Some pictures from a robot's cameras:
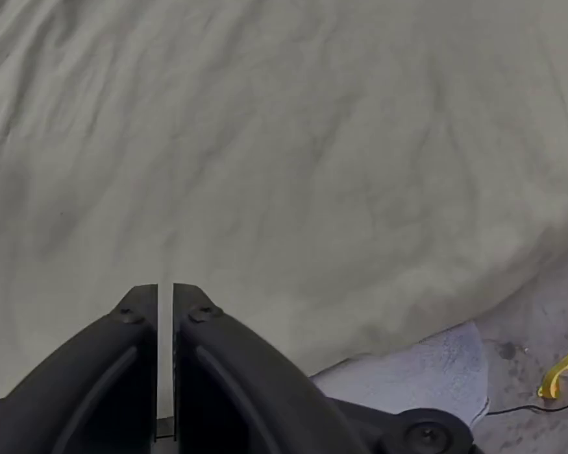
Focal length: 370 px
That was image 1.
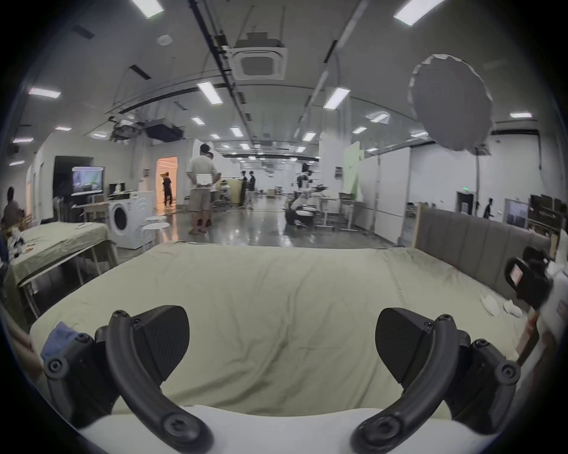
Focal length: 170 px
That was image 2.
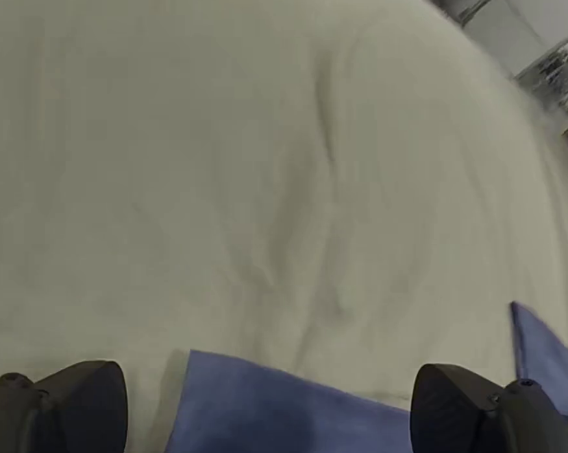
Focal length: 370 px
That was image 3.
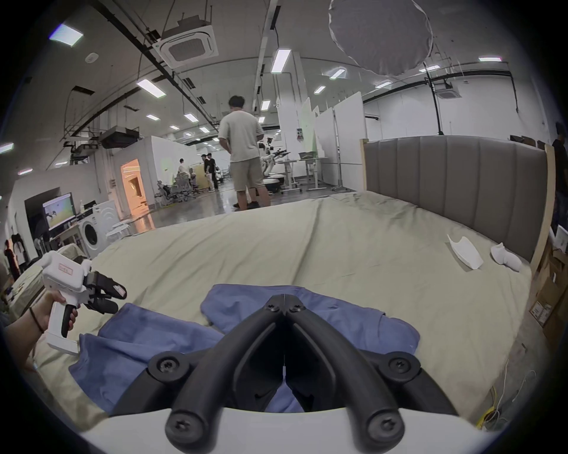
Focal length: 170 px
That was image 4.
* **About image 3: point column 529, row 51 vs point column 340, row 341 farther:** point column 529, row 51
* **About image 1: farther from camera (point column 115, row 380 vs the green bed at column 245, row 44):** green bed at column 245, row 44
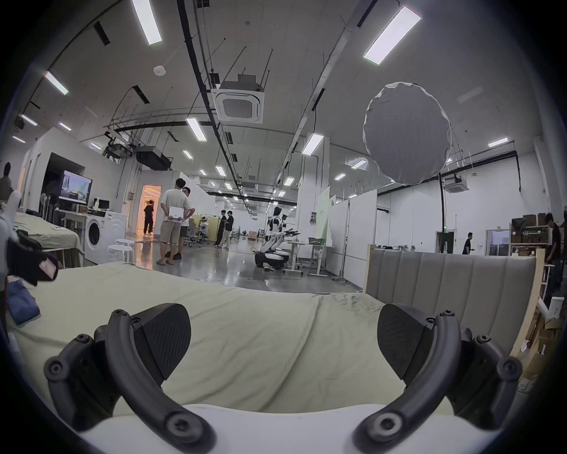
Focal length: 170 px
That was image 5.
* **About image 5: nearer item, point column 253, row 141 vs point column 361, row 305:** point column 361, row 305
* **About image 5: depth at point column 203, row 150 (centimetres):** 616
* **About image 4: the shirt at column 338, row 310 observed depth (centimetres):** 25
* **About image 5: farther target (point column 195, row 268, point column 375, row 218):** point column 195, row 268
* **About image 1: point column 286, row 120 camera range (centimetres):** 19
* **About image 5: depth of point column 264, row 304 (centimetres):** 81
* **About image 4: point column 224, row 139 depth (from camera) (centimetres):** 179
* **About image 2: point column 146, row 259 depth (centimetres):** 70
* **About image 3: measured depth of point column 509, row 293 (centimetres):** 28
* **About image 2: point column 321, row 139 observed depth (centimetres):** 565
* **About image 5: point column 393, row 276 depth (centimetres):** 86
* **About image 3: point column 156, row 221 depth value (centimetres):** 14
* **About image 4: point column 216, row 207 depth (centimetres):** 356
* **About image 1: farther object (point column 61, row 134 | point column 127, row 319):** point column 61, row 134
